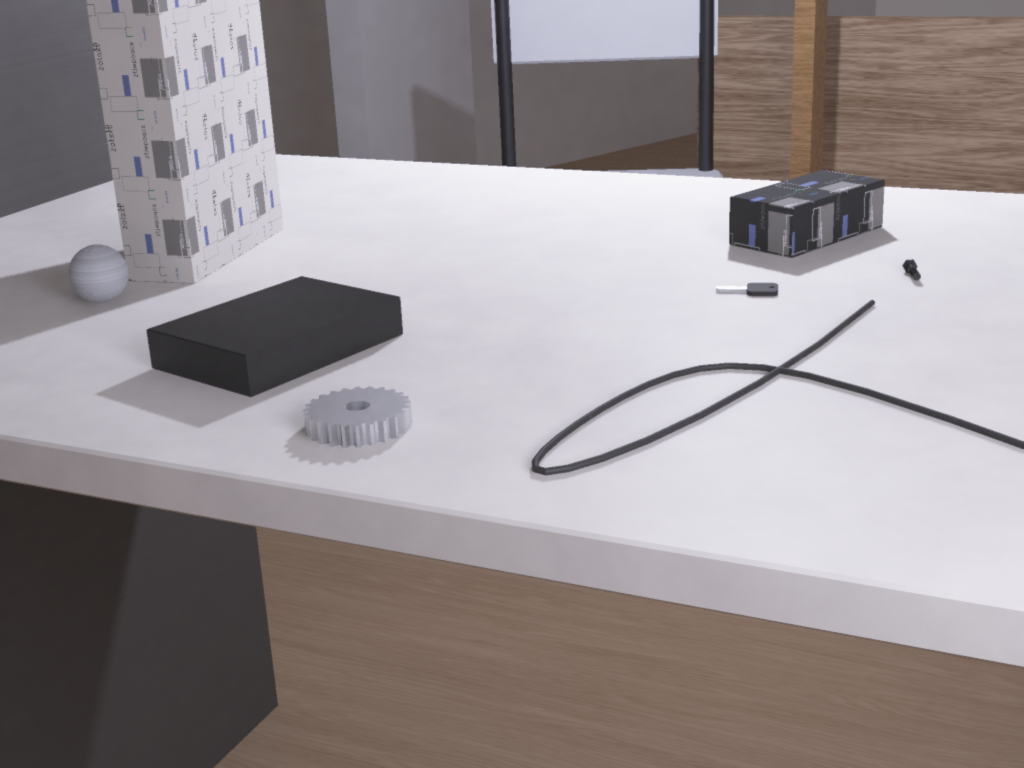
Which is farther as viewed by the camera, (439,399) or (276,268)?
(276,268)

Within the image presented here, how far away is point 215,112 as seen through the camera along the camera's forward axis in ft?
3.547

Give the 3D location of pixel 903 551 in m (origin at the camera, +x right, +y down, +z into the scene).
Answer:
(0.175, 0.075, 0.618)

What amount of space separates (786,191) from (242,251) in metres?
0.444

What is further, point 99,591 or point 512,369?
point 99,591

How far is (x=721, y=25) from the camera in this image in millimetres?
2877

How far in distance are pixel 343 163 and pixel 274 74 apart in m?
2.787

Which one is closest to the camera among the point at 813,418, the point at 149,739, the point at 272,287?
the point at 813,418

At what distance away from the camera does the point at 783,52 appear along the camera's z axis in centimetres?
284.3

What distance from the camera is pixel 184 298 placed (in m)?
1.031

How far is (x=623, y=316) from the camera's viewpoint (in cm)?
94.5

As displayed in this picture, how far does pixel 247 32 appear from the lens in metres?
1.125

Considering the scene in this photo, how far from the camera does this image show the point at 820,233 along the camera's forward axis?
3.523 feet

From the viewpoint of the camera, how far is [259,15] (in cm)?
114.4

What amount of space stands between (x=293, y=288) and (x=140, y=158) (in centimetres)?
18.9

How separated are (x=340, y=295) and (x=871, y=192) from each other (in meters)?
0.451

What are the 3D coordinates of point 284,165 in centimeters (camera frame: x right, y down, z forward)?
(-24.2, -23.2, 146.7)

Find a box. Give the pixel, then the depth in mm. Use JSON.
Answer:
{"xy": [806, 213], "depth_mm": 1055}
